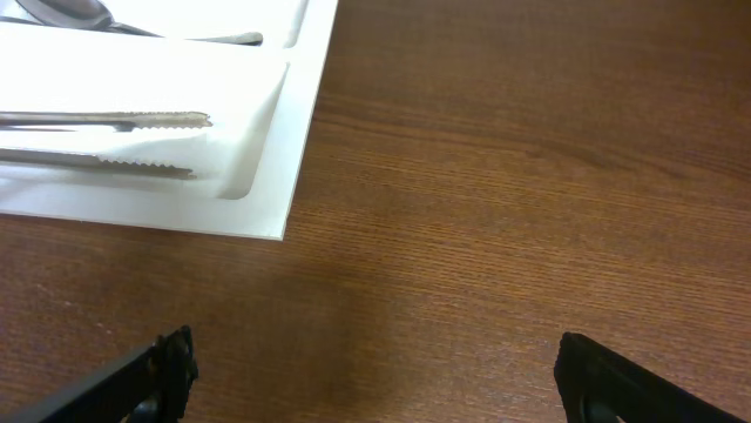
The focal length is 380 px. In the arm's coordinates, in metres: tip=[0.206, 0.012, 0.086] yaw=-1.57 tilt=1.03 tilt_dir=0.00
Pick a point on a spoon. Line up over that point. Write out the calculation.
Spoon: pixel (92, 18)
Where the gripper would land: (371, 405)
Offset right in the picture: about -0.211 m
Offset up in the picture: about 0.248 m
Picture right, in the arm's axes = (cos(yaw), sin(yaw)) = (cos(-1.57), sin(-1.57)) = (0.001, -1.000)
Picture up, in the arm's axes = (-sin(yaw), cos(yaw)) = (1.000, 0.001)
Move = offset right * picture right + offset up * picture up = -0.211 * (0.001, -1.000) + 0.248 * (1.000, 0.001) = (0.248, 0.211) m
New position = tip + move = (0.206, 0.012) + (0.248, 0.211) = (0.454, 0.223) m
Distance to move = sqrt(0.248^2 + 0.211^2) = 0.326 m
Lined up already (within 0.02 m)? 0.326 >= 0.02, so no
